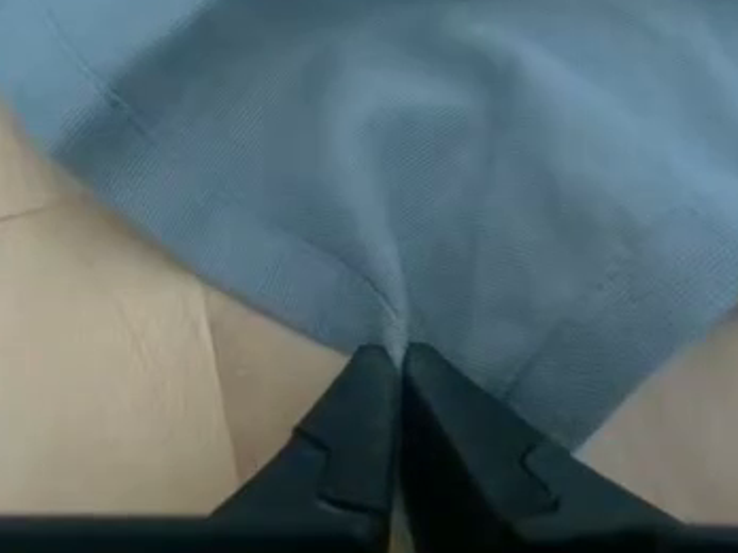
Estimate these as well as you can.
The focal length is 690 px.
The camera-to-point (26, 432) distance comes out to 10.6 centimeters.
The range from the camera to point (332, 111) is 11.5 centimeters.
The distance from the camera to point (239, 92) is 11.8 centimeters.
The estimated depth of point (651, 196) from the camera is 11.1 centimeters.
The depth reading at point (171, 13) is 11.5 centimeters.
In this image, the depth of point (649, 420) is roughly 11.0 centimeters.
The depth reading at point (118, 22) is 11.7 centimeters.
